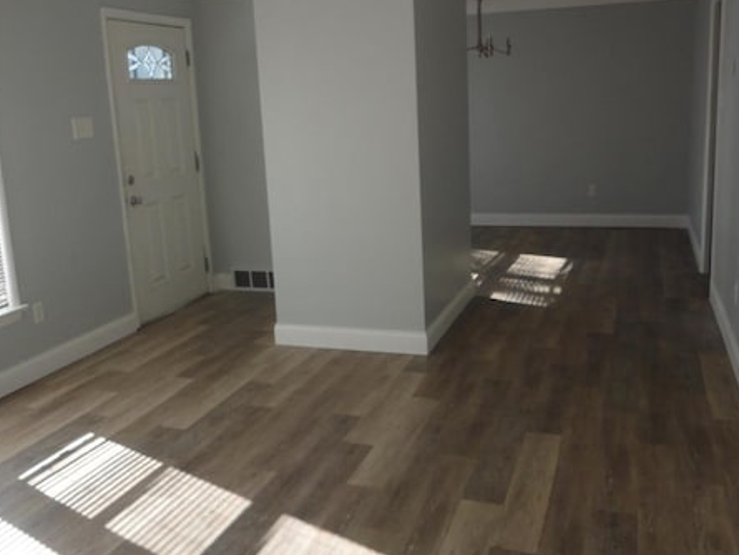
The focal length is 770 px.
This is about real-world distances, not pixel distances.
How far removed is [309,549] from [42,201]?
271 centimetres

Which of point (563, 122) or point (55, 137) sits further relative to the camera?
point (563, 122)

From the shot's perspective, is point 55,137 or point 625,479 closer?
point 625,479

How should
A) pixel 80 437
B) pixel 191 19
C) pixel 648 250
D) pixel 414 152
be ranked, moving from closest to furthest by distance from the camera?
pixel 80 437, pixel 414 152, pixel 191 19, pixel 648 250

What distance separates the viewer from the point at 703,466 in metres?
3.03

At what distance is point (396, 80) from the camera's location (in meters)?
4.16

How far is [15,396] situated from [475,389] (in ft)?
7.93

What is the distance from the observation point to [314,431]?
11.5 feet

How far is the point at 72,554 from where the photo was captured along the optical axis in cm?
263

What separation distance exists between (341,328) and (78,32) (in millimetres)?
2355

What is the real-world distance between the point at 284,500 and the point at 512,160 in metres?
6.13

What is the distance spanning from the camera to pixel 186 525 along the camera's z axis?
278 centimetres

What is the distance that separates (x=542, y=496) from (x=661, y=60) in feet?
19.9

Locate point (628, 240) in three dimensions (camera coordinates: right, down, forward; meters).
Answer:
(2.50, -0.36, 7.46)

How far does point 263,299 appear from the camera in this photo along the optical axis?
587cm

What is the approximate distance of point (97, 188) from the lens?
476cm

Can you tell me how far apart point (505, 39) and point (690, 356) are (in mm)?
4812

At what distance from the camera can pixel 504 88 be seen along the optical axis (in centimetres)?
820

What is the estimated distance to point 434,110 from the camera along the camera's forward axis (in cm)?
445

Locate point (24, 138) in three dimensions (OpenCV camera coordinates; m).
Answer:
(-1.88, -0.75, 4.16)

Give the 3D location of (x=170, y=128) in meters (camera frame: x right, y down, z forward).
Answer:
(-1.43, -1.07, 5.51)

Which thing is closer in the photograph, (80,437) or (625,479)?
(625,479)

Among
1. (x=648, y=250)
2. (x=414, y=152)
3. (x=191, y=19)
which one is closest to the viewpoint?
(x=414, y=152)
